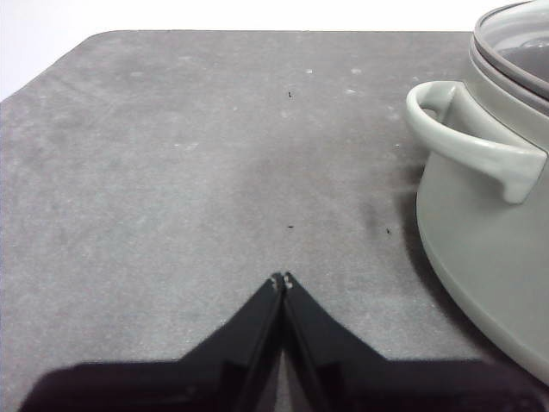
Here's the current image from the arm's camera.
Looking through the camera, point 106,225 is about 301 mm away.
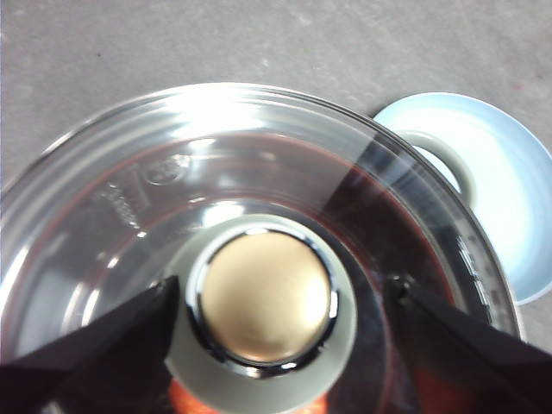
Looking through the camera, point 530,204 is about 368 mm away.
